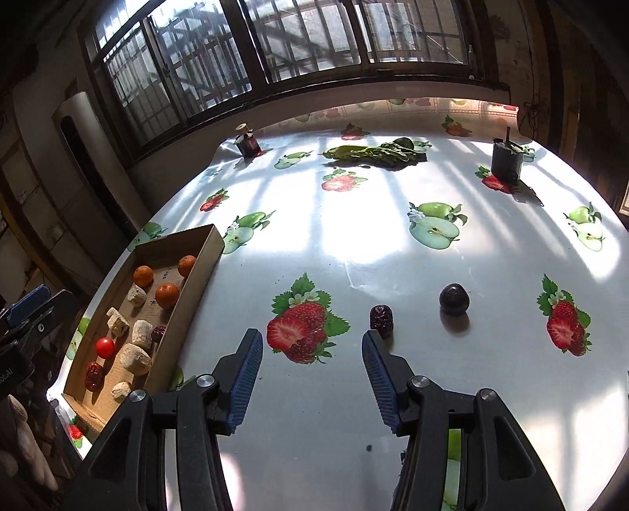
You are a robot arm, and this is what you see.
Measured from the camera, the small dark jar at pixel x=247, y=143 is 22.9 inches away.
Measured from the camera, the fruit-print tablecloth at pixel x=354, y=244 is 10.3 inches away.
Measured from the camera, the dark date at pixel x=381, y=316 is 7.1 inches away.
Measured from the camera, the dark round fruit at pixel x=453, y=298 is 6.6 inches away.
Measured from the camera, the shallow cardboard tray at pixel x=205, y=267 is 10.9 inches away.
